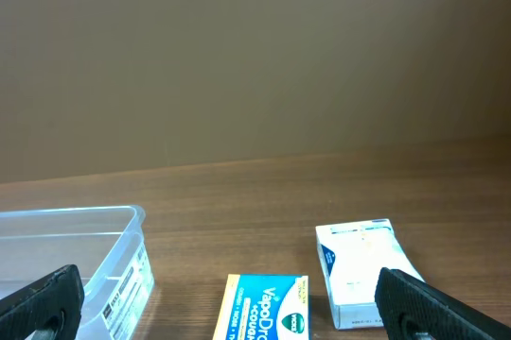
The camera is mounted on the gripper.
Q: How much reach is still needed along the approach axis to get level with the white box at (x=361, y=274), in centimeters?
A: 13.8 cm.
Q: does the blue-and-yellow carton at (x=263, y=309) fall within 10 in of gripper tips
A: Yes.
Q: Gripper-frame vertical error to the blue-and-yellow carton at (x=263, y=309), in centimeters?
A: Down by 15.3 cm.
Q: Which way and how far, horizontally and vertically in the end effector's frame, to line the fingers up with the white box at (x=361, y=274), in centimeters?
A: Right by 10.9 cm / down by 12.8 cm.
